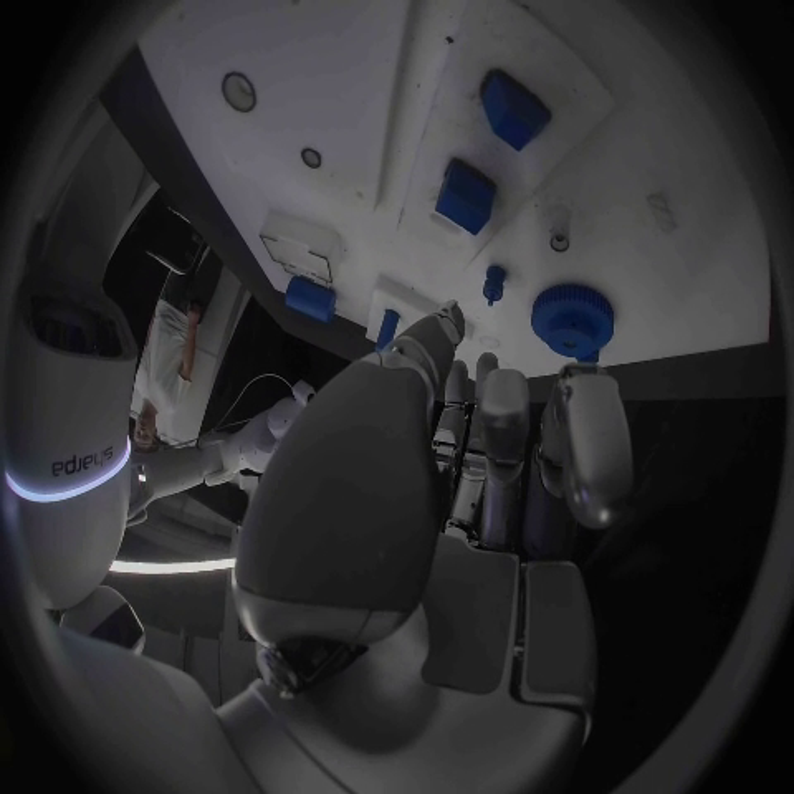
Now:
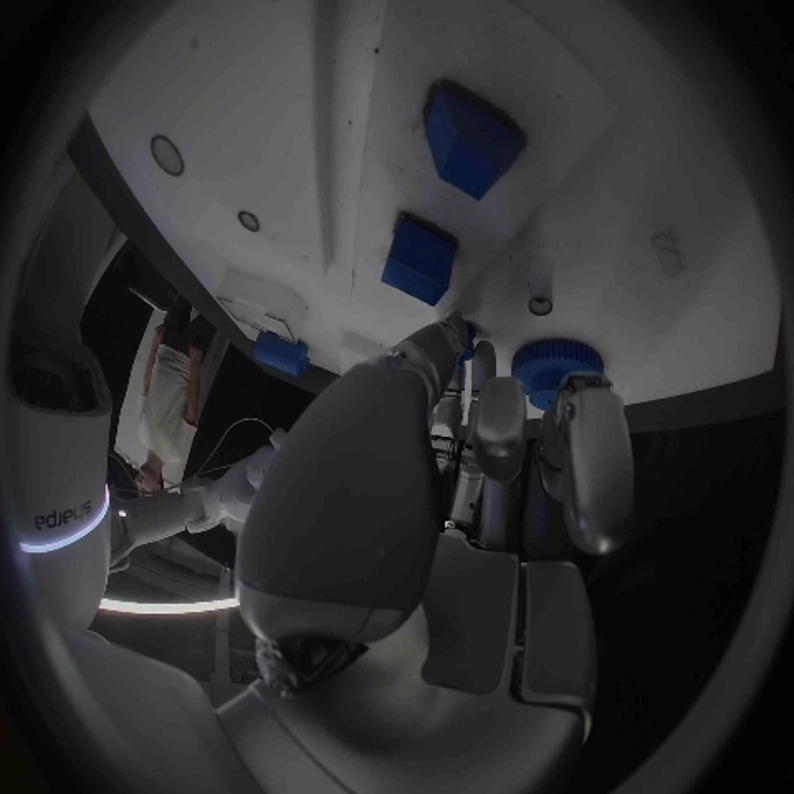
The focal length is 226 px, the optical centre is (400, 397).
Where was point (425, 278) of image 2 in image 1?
[474, 209]
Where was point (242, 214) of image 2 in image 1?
[306, 151]
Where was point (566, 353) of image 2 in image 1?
[581, 296]
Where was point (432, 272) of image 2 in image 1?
[478, 205]
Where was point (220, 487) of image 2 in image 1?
[240, 439]
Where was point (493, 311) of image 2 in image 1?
[519, 254]
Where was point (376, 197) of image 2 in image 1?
[434, 145]
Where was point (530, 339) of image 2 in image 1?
[548, 284]
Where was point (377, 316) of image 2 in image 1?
[414, 257]
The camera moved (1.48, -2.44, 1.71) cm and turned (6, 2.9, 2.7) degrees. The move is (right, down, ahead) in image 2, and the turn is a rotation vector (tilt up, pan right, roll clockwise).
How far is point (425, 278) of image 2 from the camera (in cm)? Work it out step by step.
Same point in image 1: (474, 209)
Lens distortion: too large to triangulate
Depth ≈ 6.9 cm
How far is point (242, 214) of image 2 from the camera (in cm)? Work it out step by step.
Same point in image 1: (306, 151)
Lens distortion: too large to triangulate
Depth ≈ 7.9 cm
